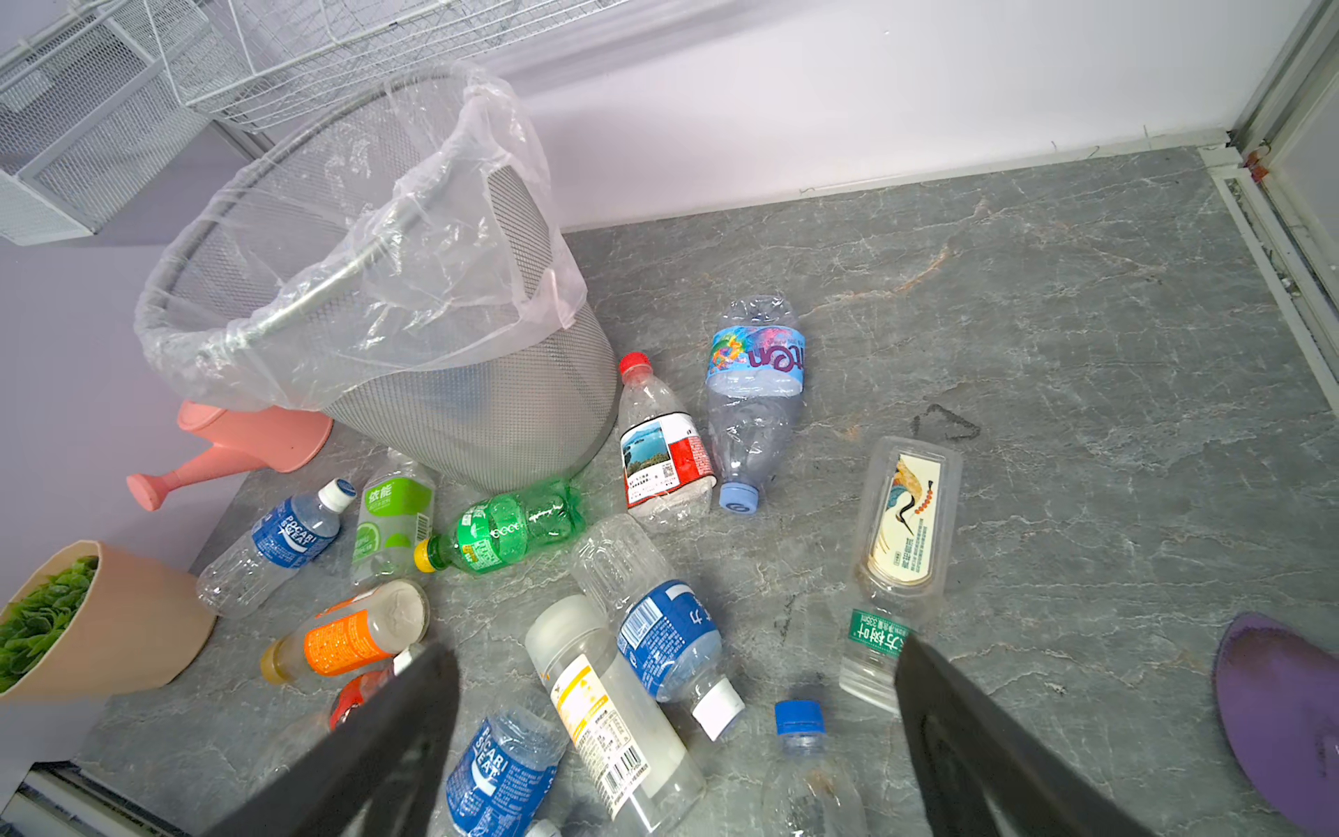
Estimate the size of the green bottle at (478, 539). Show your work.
Actual span: about 16.5 cm
Opposite edges: (415, 564), (579, 501)
Span in the image = sqrt((579 - 415)^2 + (564 - 501)^2) = 176 px
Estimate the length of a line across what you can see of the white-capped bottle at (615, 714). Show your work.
Actual span: about 5.8 cm
Opposite edges: (570, 737), (650, 697)
Span in the image = sqrt((650 - 570)^2 + (737 - 697)^2) = 89 px
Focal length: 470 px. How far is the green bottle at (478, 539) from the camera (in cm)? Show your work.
Distance from the camera = focal length * actual span / span in the image = 470 * 16.5 / 176 = 44.1 cm
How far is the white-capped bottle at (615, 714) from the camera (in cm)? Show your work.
Distance from the camera = focal length * actual span / span in the image = 470 * 5.8 / 89 = 30.6 cm
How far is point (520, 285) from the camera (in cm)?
31.9
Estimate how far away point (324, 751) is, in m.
0.07
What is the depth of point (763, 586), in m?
0.38
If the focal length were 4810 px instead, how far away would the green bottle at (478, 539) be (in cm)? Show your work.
Distance from the camera = focal length * actual span / span in the image = 4810 * 16.5 / 176 = 450.9 cm
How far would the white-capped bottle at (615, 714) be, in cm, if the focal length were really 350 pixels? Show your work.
Distance from the camera = focal length * actual span / span in the image = 350 * 5.8 / 89 = 22.8 cm
